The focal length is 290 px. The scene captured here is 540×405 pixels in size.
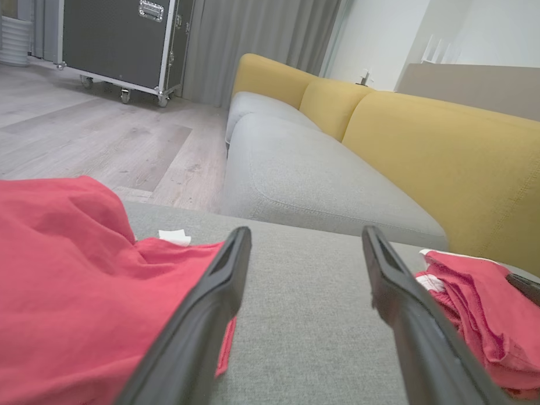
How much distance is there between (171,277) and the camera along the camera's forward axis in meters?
0.239

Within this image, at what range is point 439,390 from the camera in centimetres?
5.2

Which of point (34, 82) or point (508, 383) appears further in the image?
point (34, 82)

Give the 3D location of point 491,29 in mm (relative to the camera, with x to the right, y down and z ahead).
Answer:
(1190, -941, 1391)

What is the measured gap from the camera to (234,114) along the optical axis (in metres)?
1.734

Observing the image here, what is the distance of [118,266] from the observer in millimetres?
224

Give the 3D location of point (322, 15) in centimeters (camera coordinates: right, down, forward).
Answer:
(58.0, -208.1, 314.9)

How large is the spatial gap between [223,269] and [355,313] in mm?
209

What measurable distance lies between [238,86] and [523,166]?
7.930ft

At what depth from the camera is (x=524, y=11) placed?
1.215 meters

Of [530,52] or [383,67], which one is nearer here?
[530,52]

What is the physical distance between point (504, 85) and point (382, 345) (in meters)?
1.269

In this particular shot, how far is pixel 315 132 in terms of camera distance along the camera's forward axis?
55.46 inches

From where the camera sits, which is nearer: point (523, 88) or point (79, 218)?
point (79, 218)

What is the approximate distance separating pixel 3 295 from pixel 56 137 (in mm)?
1553

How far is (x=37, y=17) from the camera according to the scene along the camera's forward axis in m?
2.761

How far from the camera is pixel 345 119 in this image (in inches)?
64.24

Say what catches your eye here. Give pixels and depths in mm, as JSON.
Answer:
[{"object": "red jersey", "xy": [49, 282], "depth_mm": 162}, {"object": "yellow backrest", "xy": [456, 159], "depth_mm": 789}, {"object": "folded red garment", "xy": [491, 323], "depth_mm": 212}]
